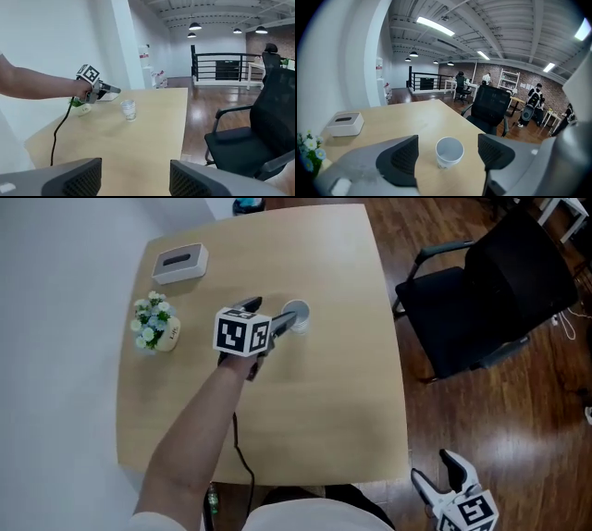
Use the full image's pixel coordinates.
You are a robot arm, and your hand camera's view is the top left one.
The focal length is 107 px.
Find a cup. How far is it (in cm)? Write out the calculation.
Location: (130, 110)
Edge pixels: (128, 100), (128, 120)
Size in the image = 120 − 100 = 20 px
Real size ≈ 10.3 cm
Depth = focal length × real size ÷ size in the image = 107 × 10.3 ÷ 20 = 55.1 cm
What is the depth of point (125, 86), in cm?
145.2
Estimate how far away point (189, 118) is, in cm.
171.0
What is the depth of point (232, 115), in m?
1.44
